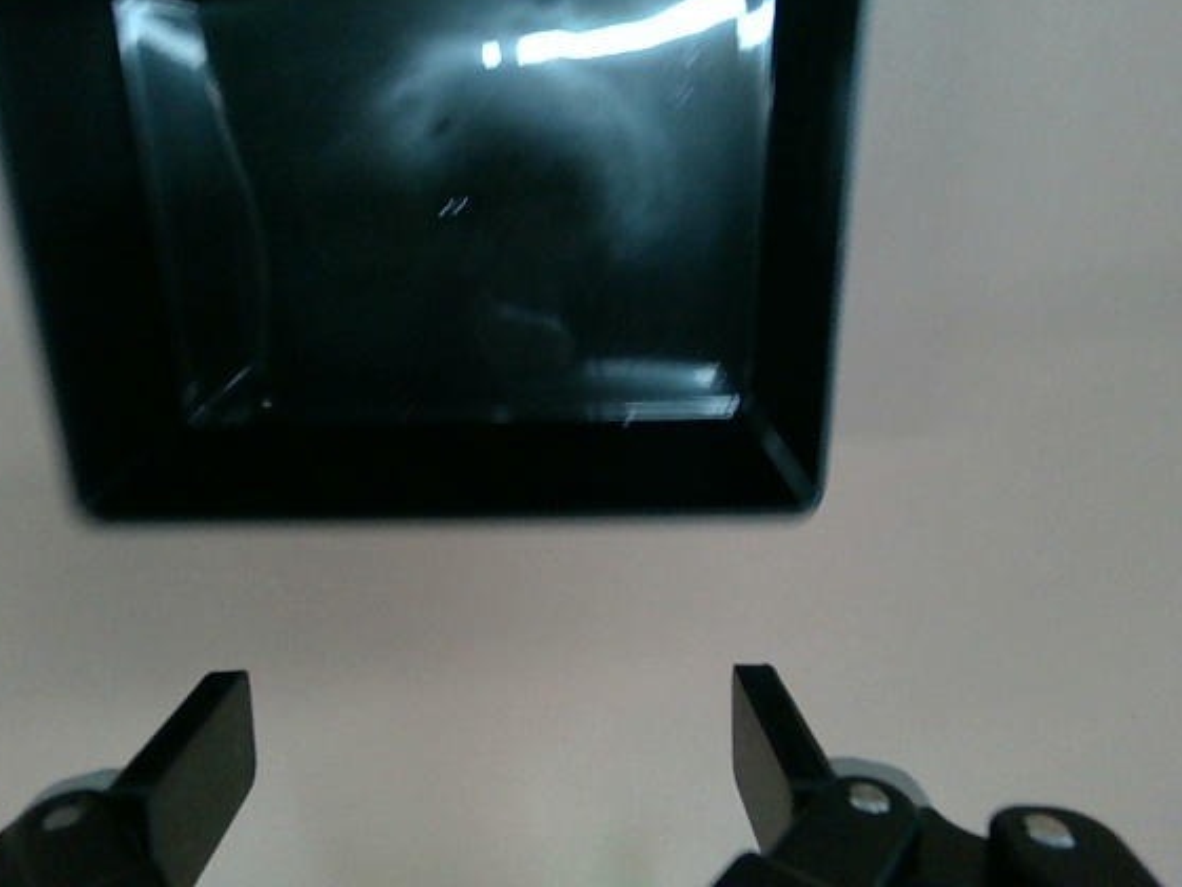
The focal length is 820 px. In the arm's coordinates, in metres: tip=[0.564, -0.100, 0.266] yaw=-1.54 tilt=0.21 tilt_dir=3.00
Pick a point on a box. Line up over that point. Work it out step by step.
Box: at (805, 255)
Where the gripper would land: (538, 334)
Gap right in the picture: about 0.120 m
Gap up in the picture: about 0.048 m
Picture right, in the arm's axes = (cos(yaw), sin(yaw)) = (cos(-1.54), sin(-1.54)) = (0.031, -1.000)
Picture up, in the arm's axes = (-sin(yaw), cos(yaw)) = (1.000, 0.031)
Move = gap right * picture right + gap up * picture up = 0.120 * (0.031, -1.000) + 0.048 * (1.000, 0.031) = (0.052, -0.119) m
New position = tip + move = (0.564, -0.100) + (0.052, -0.119) = (0.616, -0.219) m
Length of the move = sqrt(0.052^2 + (-0.119)^2) = 0.130 m
Lined up to begin with (within 0.02 m)? 0.130 >= 0.02, so no
